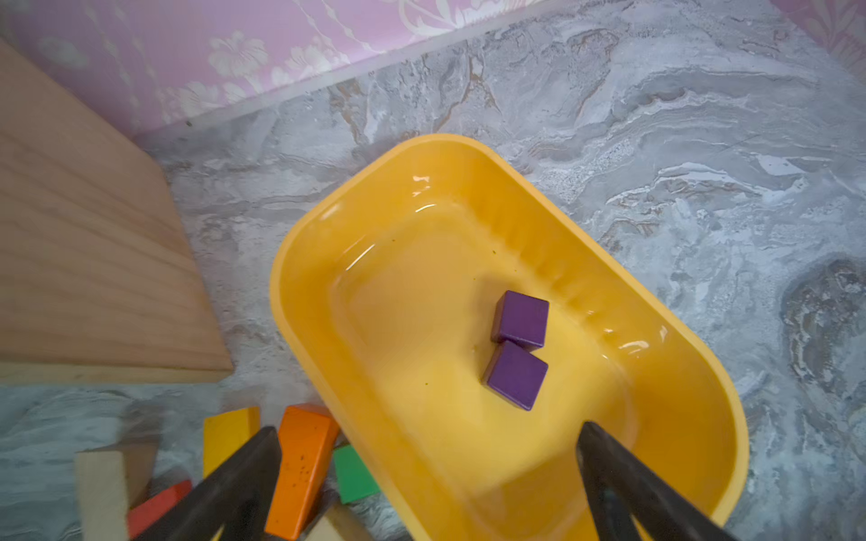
**Question:** Follow the gripper's pointing line: does it get within 5cm of the purple brick at (515,373)?
**Answer:** no

**Question:** Report fingertip-to-green cube at (356,483) range. In centimeters, please. Just the number.
**Answer:** 12.2

**Question:** In this picture, how far from the camera is the purple brick at (515,373), in centimeters? Just the number.
**Answer:** 18.5

